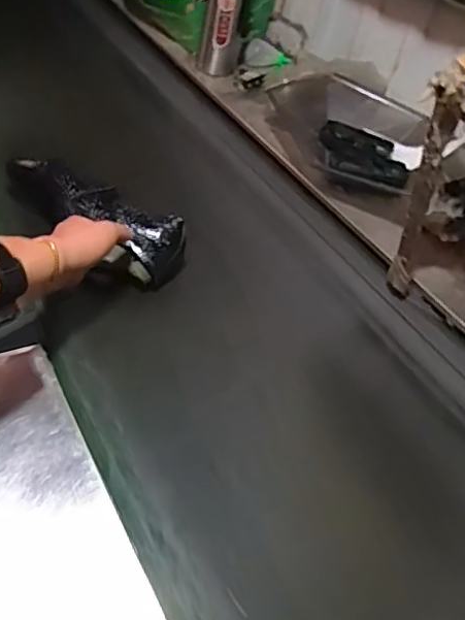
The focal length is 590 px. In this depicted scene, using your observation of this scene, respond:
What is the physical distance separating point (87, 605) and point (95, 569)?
0.085ft

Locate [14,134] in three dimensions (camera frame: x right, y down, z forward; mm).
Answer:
(-616, -497, 1541)

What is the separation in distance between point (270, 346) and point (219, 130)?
1.606ft

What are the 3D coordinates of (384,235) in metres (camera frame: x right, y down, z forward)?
(0.212, -0.115, 0.925)

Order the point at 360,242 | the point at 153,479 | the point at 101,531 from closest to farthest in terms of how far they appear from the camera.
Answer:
the point at 101,531, the point at 153,479, the point at 360,242

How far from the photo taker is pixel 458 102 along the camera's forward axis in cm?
64.4

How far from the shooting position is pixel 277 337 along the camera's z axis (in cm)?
79.1

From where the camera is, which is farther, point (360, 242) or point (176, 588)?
point (360, 242)

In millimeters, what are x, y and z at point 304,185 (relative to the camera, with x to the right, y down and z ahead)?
(103, -199, 943)

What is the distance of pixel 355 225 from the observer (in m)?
0.906

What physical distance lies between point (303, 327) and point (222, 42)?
58.2 cm

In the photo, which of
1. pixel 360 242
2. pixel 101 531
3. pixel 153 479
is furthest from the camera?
pixel 360 242

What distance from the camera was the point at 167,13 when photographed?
1.134 meters

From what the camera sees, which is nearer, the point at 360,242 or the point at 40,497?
the point at 40,497

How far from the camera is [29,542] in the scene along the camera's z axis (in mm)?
494

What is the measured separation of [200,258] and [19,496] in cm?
40.5

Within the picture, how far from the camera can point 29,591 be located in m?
0.475

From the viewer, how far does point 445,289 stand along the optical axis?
82.4 centimetres

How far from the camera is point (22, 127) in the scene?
1535mm

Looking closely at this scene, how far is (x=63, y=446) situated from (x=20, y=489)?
53mm

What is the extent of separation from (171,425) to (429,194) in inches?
15.73

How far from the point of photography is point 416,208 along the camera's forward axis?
0.745 meters
